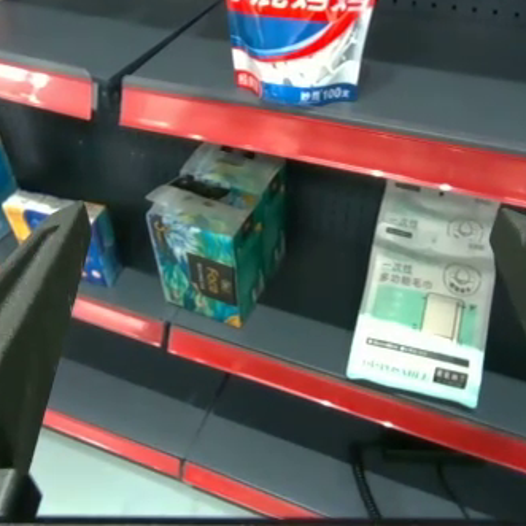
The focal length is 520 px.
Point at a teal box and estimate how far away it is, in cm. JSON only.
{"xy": [204, 237], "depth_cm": 66.0}
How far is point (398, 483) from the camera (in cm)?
94.2
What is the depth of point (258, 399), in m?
1.047
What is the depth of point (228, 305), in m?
0.734
